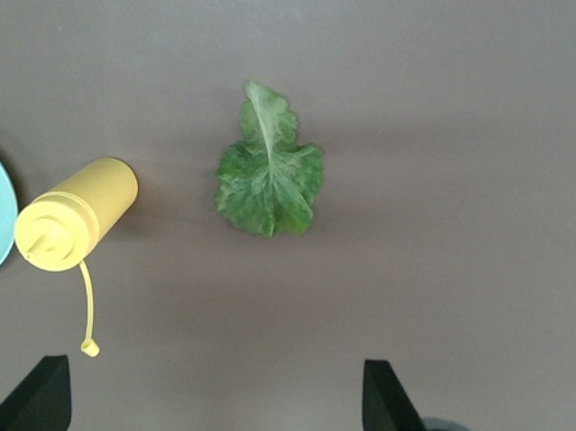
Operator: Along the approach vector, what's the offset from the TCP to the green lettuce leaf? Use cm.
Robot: About 37.6 cm
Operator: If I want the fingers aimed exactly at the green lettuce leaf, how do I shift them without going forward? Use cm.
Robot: Right by 3.1 cm, then up by 3.6 cm
